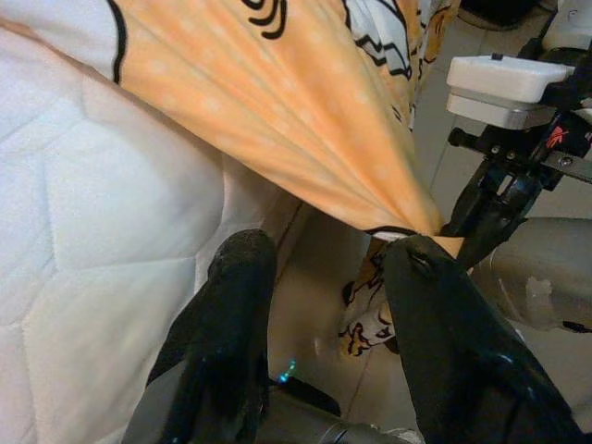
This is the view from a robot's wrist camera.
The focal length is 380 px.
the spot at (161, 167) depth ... 25.8 cm
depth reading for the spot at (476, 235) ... 24.1 cm
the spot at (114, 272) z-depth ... 24.1 cm
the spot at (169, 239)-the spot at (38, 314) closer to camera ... the spot at (38, 314)
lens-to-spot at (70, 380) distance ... 22.6 cm
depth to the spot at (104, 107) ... 25.6 cm
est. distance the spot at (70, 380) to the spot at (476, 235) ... 26.6 cm
